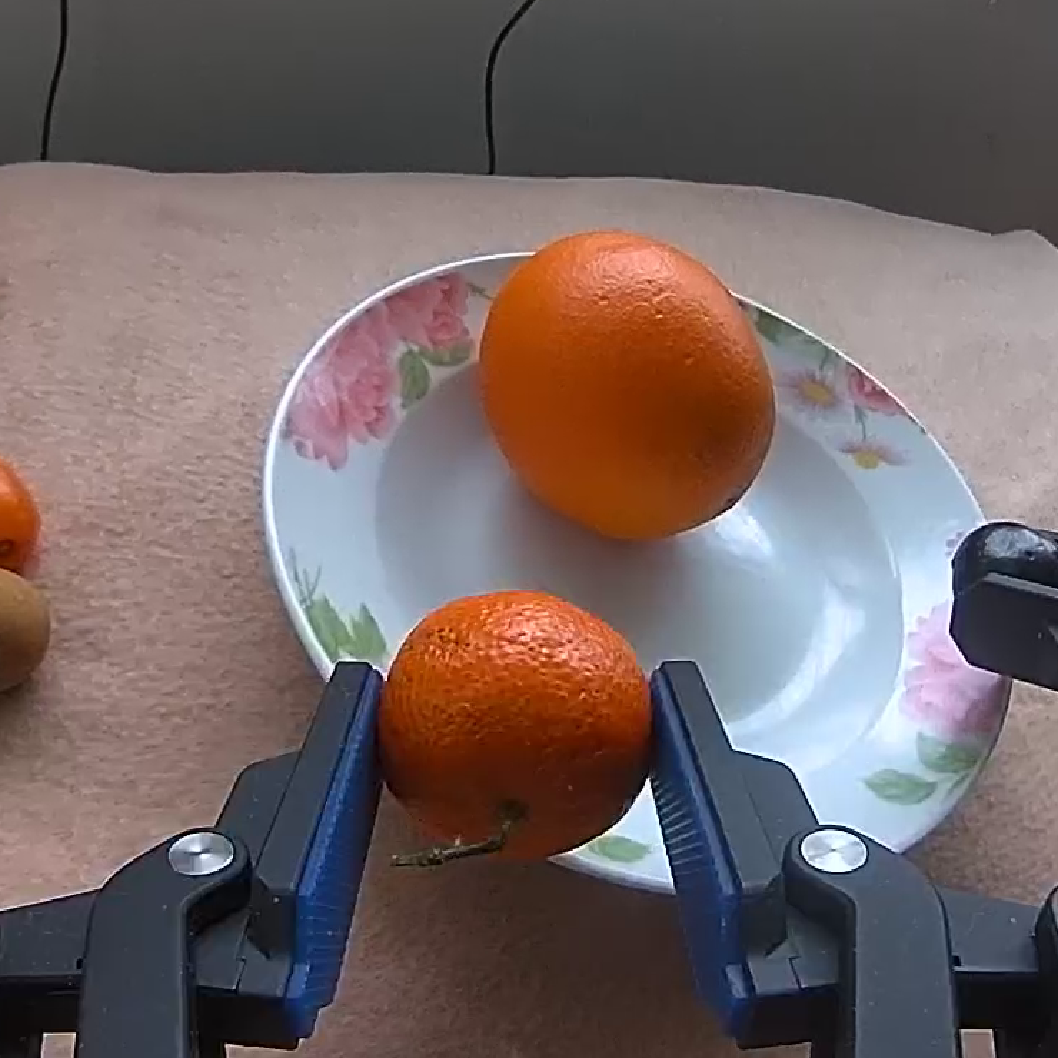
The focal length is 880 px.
<question>If you rotated this photo by 180 degrees, would the large orange at x=628, y=386 be the higher of the two, compared with the tangerine at x=513, y=722?</question>
<answer>no</answer>
<question>If someone assumed the tangerine at x=513, y=722 was exactly as large as the large orange at x=628, y=386, would they underestimate or overestimate the size of the tangerine at x=513, y=722?</question>
<answer>overestimate</answer>
<question>If you stood beside the camera facing the same way as the lens, which side is the white floral plate at x=821, y=655 on, right or left?</question>
<answer>right</answer>
<question>If the gripper always grabs whichever remaining object is closest to the camera, would it grab the tangerine at x=513, y=722 later than the large orange at x=628, y=386?</question>
<answer>no</answer>
<question>If a short strip of tape had to go all the way around its width, which is it less likely to reach around, the tangerine at x=513, y=722 or the large orange at x=628, y=386?</question>
<answer>the large orange</answer>
